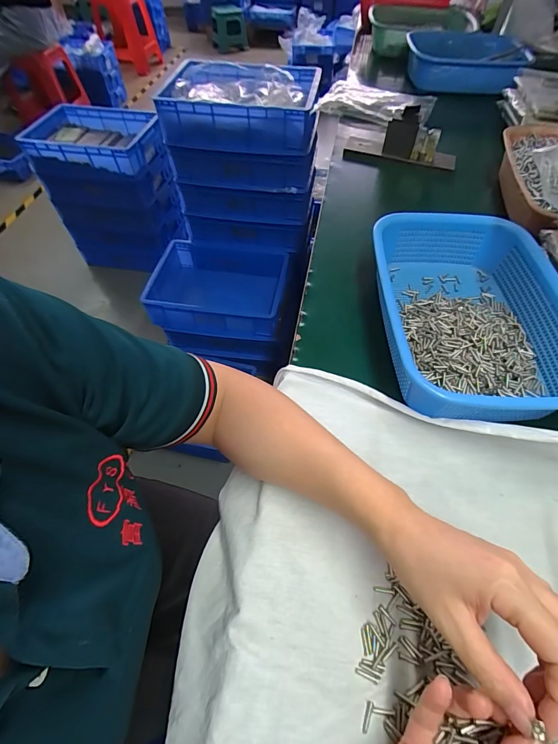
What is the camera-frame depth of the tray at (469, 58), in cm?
91.7
